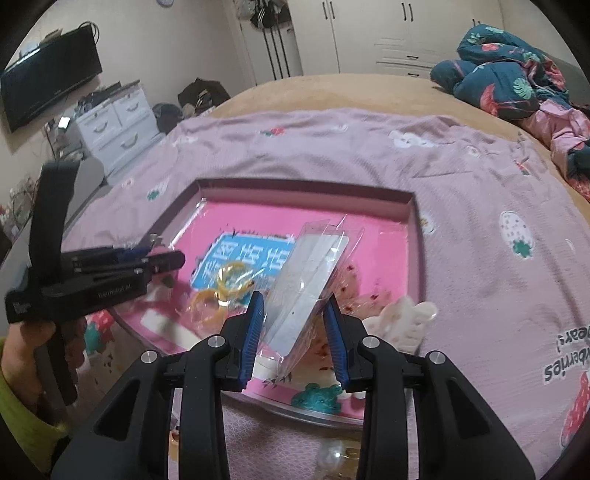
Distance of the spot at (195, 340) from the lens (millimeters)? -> About 183 millimeters.
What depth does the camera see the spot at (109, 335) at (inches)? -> About 7.5 inches.
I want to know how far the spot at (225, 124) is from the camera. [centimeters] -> About 56.2 centimeters.
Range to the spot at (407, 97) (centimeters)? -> About 64.1 centimeters.
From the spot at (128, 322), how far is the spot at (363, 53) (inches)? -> About 103.1 inches.
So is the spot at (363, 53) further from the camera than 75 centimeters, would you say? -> Yes.
